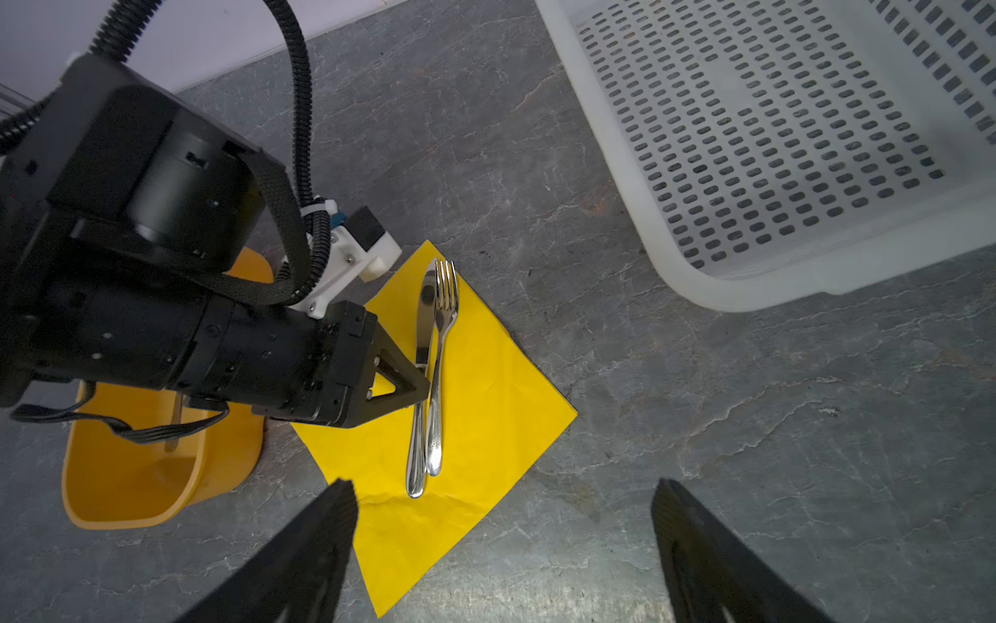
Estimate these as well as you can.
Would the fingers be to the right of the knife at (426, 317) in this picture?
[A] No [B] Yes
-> [B]
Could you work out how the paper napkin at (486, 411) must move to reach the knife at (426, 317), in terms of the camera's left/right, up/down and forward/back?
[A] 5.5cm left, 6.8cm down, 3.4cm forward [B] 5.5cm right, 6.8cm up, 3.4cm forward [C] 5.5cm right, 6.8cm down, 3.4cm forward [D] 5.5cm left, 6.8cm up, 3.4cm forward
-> [D]
